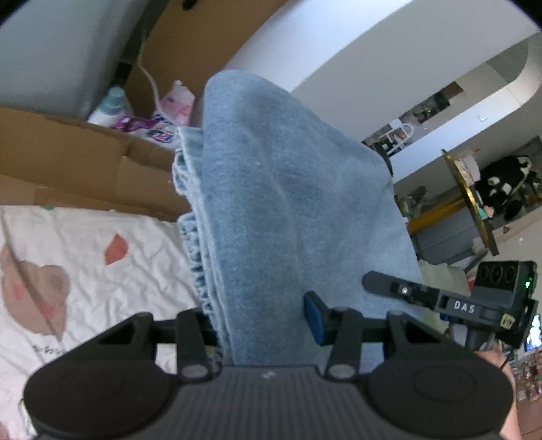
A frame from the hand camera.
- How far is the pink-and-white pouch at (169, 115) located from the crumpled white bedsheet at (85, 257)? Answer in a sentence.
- In the real scene, the pink-and-white pouch at (169, 115) and the crumpled white bedsheet at (85, 257) are separated by 34.2 centimeters, point to point.
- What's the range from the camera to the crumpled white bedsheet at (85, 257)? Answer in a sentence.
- The crumpled white bedsheet at (85, 257) appears at a camera distance of 39.2 centimeters.
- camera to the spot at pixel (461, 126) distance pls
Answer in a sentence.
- The spot at pixel (461, 126) lies at roughly 139.1 centimeters from the camera.
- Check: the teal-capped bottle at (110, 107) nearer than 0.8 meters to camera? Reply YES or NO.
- YES.
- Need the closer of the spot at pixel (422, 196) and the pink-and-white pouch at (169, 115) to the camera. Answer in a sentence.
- Of the two, the spot at pixel (422, 196) and the pink-and-white pouch at (169, 115), the one nearest the camera is the pink-and-white pouch at (169, 115).
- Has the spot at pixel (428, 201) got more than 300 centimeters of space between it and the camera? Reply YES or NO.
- NO.
